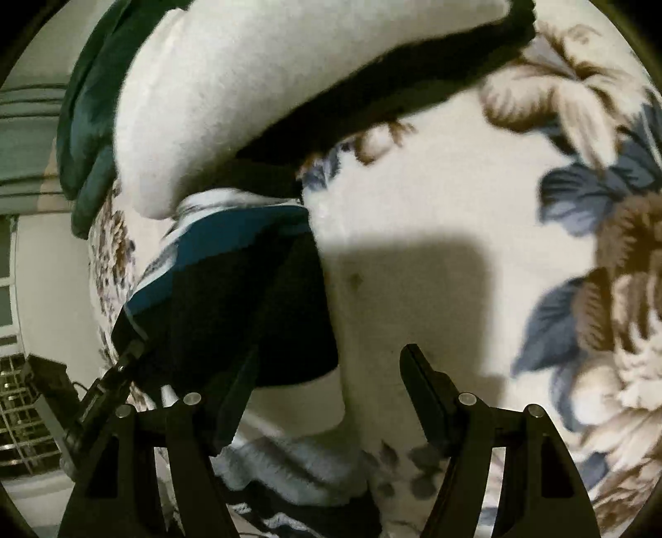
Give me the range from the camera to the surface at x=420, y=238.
approx. 12.4cm
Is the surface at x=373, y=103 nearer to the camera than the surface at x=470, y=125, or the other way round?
the surface at x=470, y=125
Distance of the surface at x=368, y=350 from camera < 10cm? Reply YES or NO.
NO
